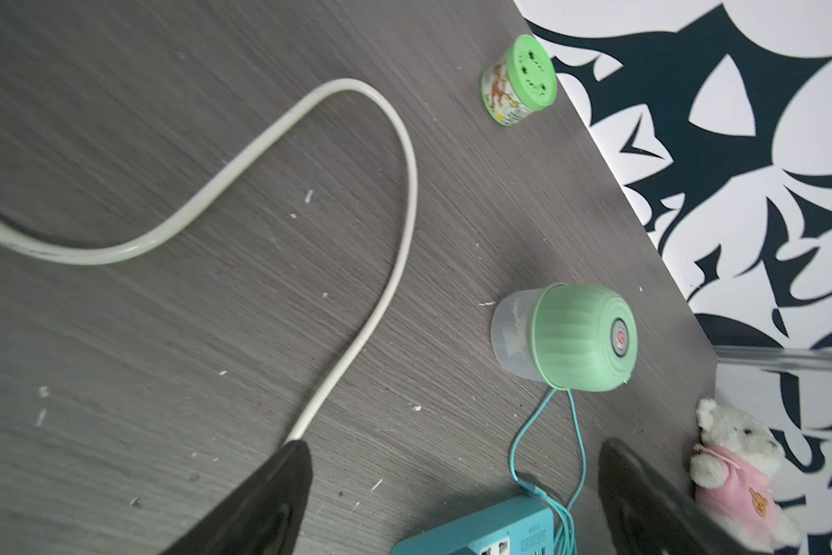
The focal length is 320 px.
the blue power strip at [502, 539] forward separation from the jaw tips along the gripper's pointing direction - 8.3cm
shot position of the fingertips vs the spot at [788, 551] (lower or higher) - Higher
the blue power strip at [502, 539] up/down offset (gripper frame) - 21.5cm down
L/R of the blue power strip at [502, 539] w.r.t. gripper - Right
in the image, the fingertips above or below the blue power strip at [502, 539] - Above
